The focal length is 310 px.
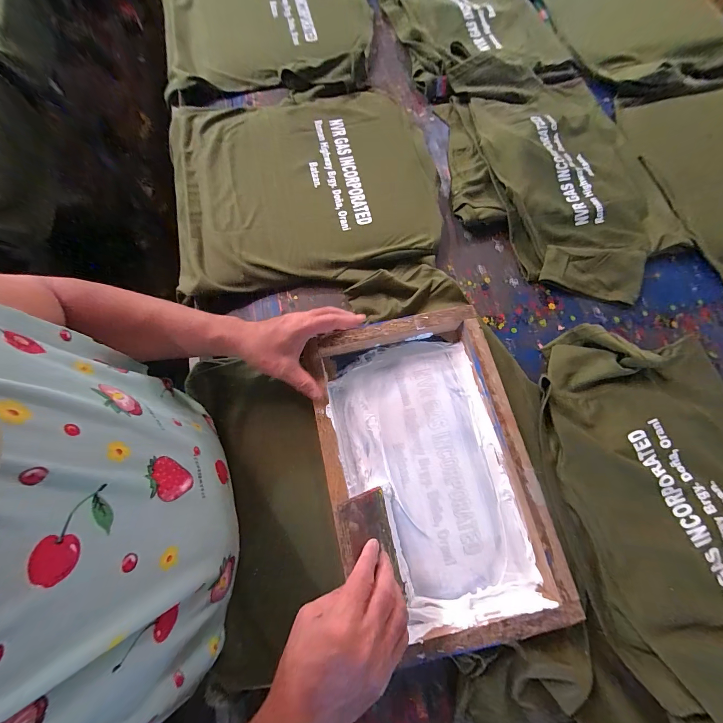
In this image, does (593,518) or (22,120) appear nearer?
(593,518)

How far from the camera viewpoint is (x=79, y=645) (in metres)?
0.20

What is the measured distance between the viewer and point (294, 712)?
0.26 meters

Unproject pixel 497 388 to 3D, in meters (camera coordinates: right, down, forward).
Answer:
(0.198, 0.040, 0.457)

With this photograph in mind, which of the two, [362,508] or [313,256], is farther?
[313,256]

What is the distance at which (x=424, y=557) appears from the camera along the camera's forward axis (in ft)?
1.42

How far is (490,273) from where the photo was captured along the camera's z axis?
0.58 meters

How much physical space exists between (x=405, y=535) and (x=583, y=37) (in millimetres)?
1576

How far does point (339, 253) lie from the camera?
562mm

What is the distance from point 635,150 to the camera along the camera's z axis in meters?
0.64

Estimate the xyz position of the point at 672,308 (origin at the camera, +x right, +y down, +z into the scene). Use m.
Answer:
(0.563, -0.096, 0.567)

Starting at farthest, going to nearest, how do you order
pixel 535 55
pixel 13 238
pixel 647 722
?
pixel 535 55, pixel 13 238, pixel 647 722

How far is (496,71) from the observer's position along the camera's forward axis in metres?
0.67

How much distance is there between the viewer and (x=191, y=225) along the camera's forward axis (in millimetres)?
569

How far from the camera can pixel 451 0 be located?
2.489ft

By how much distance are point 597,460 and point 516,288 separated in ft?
1.00

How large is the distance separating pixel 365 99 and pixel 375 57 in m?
0.20

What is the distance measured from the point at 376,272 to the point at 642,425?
47.6cm

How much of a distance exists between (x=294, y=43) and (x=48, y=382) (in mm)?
898

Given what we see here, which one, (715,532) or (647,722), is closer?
(647,722)

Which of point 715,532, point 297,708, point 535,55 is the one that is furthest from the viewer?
point 535,55

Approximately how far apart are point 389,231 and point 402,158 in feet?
0.62

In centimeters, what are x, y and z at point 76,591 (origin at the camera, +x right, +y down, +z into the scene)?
(-19.1, 15.4, 21.0)
